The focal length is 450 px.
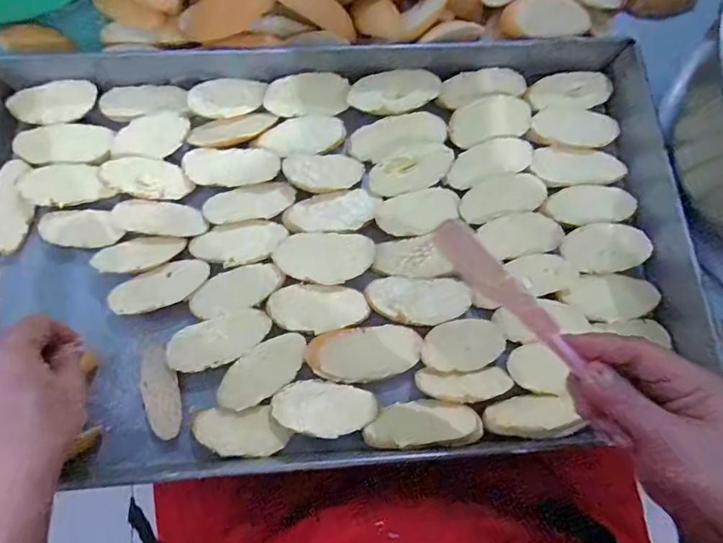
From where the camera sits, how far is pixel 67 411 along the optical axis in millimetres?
274

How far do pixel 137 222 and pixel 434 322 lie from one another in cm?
27.9

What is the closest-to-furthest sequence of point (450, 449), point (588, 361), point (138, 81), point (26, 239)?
1. point (588, 361)
2. point (450, 449)
3. point (26, 239)
4. point (138, 81)

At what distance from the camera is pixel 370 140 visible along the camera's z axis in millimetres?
434

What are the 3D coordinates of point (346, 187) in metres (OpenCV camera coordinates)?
(-0.015, -0.078, 0.415)

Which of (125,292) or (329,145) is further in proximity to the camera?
(329,145)

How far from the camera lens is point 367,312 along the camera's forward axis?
0.391 meters

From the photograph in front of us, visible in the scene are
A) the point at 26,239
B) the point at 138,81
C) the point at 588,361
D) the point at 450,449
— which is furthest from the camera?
the point at 138,81

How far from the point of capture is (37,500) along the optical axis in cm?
23.9

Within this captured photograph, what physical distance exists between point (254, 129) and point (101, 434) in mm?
299

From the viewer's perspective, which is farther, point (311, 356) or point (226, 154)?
point (226, 154)

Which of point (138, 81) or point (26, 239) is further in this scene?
point (138, 81)

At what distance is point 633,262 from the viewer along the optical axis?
0.431 metres

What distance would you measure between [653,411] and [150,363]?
0.357 metres

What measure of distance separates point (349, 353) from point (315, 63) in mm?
278

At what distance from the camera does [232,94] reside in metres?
0.422

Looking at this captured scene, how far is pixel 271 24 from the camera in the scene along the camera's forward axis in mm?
409

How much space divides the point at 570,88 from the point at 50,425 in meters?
0.536

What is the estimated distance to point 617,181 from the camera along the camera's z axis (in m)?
0.459

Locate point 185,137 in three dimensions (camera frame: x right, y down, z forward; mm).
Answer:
(-165, -125, 404)

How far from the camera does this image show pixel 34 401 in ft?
0.829

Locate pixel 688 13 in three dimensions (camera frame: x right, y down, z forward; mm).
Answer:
(371, -296, 542)

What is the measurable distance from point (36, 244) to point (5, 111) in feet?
0.449
